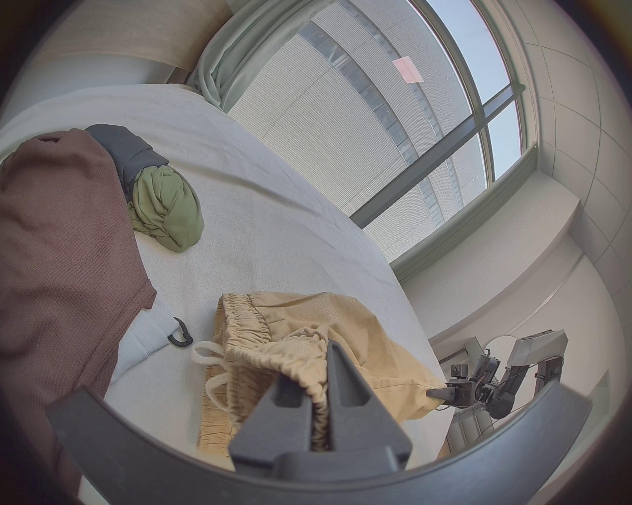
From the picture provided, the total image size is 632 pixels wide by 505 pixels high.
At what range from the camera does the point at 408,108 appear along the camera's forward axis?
0.92 meters

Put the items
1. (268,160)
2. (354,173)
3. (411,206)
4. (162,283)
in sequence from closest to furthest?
(162,283) < (268,160) < (354,173) < (411,206)

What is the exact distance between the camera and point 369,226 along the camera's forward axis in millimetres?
1527

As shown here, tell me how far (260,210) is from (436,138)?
1634mm

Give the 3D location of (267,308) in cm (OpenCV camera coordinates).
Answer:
(-4.1, 4.8, 14.1)

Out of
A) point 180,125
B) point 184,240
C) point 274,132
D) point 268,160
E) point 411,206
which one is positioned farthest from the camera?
point 411,206

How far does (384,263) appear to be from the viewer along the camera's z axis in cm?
126.8

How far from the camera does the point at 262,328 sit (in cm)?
11.3

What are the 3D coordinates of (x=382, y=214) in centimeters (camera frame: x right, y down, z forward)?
(61.0, -34.9, 145.5)

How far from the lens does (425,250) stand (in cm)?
168.0

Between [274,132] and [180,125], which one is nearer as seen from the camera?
[180,125]

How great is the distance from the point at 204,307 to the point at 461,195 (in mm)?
2223

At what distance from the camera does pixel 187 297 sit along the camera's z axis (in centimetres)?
16.2

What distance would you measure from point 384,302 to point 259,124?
122.9 centimetres

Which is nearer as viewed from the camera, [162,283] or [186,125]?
[162,283]

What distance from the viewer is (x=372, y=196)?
55.65 inches

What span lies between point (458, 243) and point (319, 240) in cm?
205.9

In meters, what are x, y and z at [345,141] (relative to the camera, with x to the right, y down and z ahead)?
(0.219, -0.787, 1.065)

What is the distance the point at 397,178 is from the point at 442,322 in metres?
1.60

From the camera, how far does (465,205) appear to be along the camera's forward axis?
4.935 ft

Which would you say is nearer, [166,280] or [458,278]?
[166,280]

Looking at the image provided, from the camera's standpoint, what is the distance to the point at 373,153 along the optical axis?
3.762 feet

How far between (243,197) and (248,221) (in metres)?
0.08
